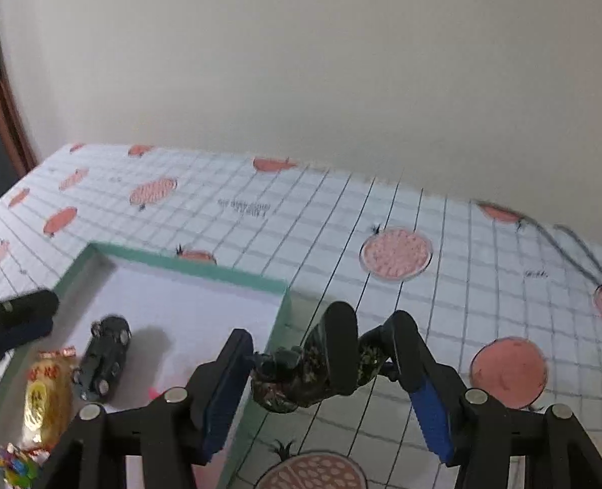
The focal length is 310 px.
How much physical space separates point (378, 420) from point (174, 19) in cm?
57.2

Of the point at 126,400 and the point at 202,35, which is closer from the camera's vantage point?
the point at 126,400

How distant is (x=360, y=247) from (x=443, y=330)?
0.362 feet

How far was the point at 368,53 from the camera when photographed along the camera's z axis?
1.031 feet

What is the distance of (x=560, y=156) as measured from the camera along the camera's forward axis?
0.276 m

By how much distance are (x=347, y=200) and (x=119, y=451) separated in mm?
315

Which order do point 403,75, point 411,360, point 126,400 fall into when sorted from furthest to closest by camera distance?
point 403,75
point 126,400
point 411,360

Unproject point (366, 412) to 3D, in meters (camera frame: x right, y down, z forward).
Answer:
(0.042, 0.110, 0.178)

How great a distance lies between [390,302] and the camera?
240 mm

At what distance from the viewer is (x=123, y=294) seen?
257 millimetres

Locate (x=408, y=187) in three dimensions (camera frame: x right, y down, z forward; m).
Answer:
(0.128, -0.069, 0.350)

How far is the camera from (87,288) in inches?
10.34

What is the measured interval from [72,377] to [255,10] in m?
0.454

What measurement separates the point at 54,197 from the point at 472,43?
68.0 cm

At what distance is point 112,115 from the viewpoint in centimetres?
54.5

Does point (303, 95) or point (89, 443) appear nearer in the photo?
point (89, 443)

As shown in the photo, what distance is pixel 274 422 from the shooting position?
0.583ft

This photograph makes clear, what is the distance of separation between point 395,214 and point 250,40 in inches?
11.99

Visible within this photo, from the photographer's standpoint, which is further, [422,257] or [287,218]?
[287,218]

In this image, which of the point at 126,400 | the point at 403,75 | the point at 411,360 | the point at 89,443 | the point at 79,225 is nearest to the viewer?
the point at 89,443

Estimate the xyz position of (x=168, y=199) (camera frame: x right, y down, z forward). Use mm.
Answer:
(-172, -58, 371)

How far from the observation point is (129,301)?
0.826 ft

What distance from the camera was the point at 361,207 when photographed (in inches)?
13.00
